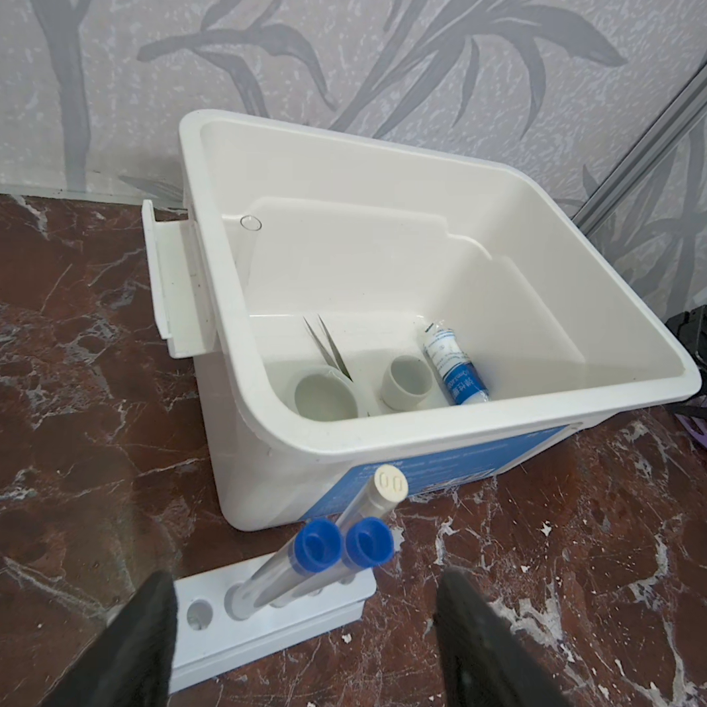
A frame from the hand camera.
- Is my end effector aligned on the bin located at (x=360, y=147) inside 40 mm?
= nope
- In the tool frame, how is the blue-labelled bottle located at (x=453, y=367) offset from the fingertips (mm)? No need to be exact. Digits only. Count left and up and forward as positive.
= -153, -133, 328
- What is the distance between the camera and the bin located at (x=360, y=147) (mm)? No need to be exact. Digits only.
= 342
